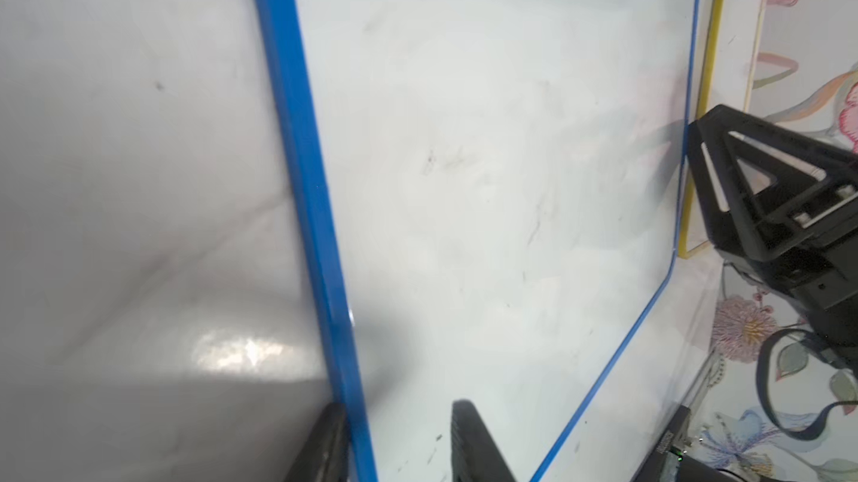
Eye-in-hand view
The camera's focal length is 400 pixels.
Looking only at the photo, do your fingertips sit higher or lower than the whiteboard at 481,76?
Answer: The fingertips are lower in the photo.
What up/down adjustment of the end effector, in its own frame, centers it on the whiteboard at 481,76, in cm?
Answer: It's 6.6 centimeters up in the gripper's frame.
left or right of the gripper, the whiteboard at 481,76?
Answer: Right, I think.
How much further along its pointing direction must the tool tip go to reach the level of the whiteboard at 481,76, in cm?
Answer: 5.3 centimeters or so.
